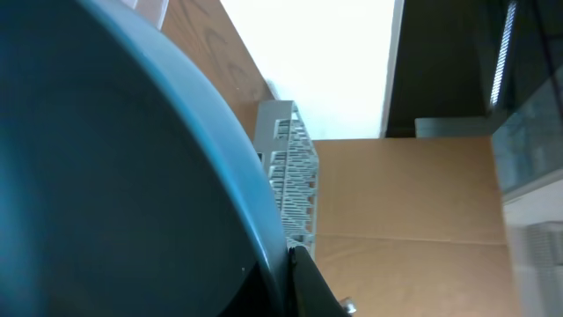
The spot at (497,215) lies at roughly one hundred three centimetres from the camera.
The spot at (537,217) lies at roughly two hundred forty-seven centimetres from the camera.
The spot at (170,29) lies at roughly forty-six centimetres from the camera.
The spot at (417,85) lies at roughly two hundred twenty-six centimetres from the camera.
